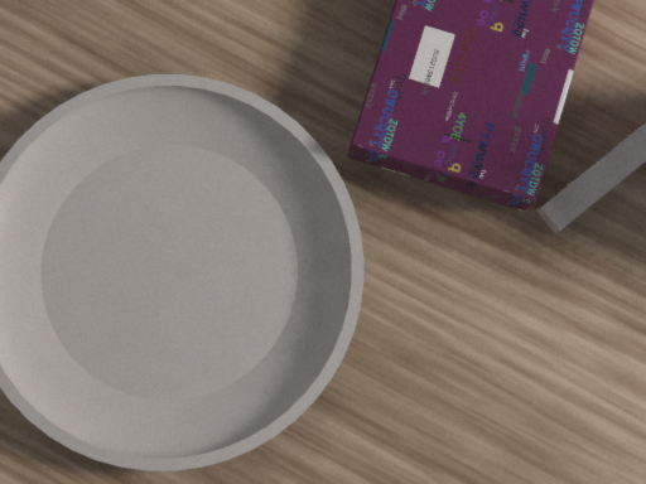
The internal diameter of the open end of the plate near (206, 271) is 146 mm.
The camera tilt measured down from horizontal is 84°.
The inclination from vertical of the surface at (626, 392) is 90°.
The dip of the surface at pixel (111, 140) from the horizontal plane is 18°.
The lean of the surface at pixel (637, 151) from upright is 90°.
